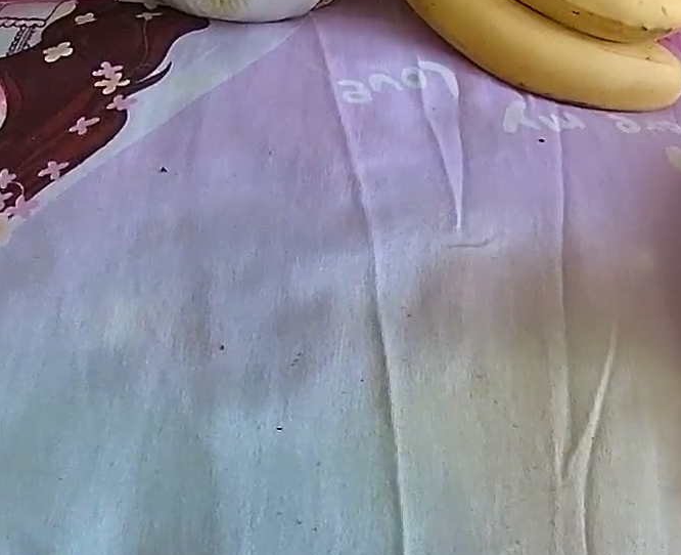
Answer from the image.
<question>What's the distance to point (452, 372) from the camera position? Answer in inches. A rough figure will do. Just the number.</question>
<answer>7</answer>
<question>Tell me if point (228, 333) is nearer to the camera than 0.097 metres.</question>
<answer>no</answer>
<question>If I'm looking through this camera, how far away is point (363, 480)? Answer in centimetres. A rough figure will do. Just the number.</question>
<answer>16</answer>
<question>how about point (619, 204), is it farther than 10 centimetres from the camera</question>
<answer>yes</answer>
